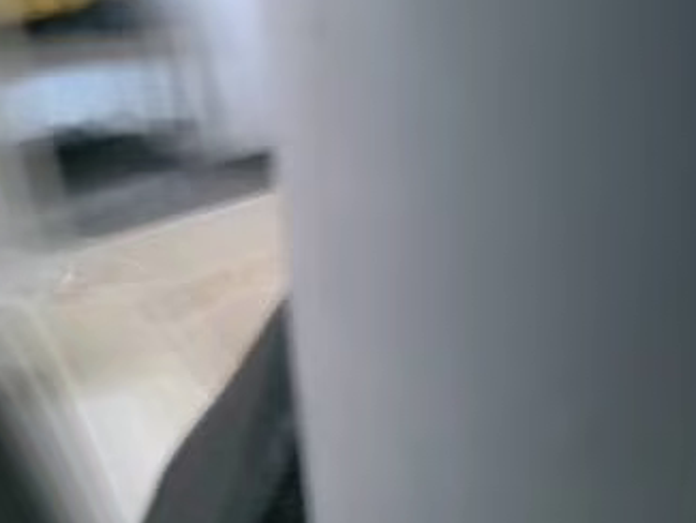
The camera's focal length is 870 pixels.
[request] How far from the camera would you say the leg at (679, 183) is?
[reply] The leg at (679, 183) has a depth from the camera of 0.043 m.
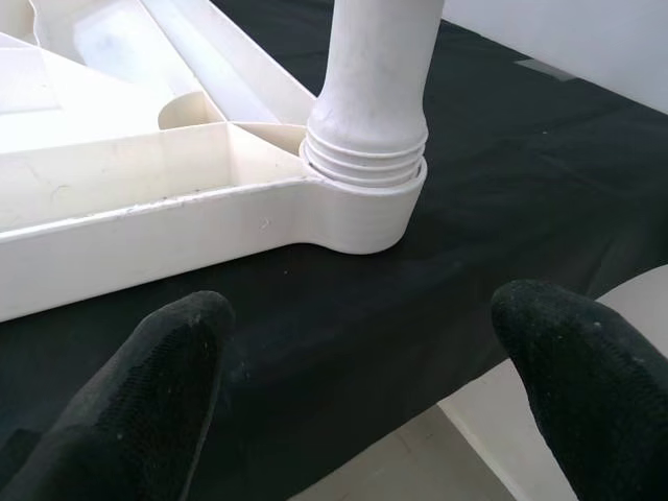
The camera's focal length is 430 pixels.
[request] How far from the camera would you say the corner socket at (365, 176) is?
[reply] The corner socket at (365, 176) has a depth from the camera of 0.177 m.
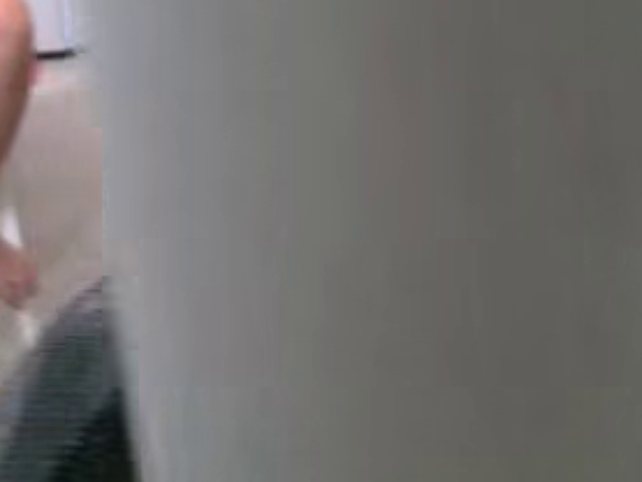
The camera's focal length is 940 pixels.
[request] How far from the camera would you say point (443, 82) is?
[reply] Point (443, 82) has a depth from the camera of 0.045 m.
